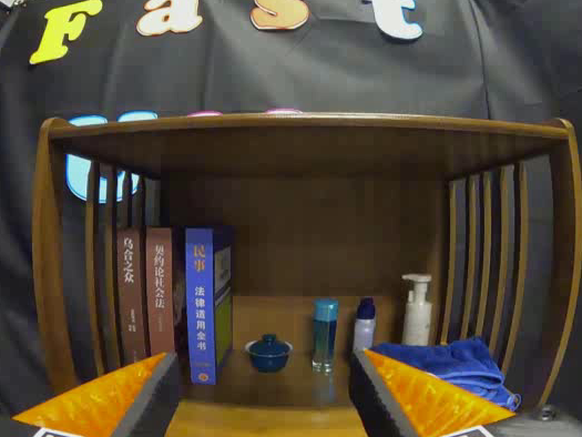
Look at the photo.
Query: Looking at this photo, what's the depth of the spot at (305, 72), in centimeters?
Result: 108.3 cm
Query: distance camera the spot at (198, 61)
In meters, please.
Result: 1.076 m
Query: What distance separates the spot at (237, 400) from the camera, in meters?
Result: 0.457 m
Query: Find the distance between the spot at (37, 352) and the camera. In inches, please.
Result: 38.9 in
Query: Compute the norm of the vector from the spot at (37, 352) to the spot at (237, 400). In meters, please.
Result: 1.023 m
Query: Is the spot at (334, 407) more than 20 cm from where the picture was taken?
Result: Yes
